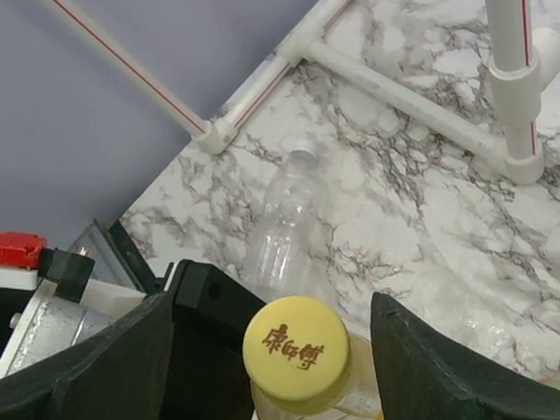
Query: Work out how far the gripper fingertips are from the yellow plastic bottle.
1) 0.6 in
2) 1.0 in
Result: 2) 1.0 in
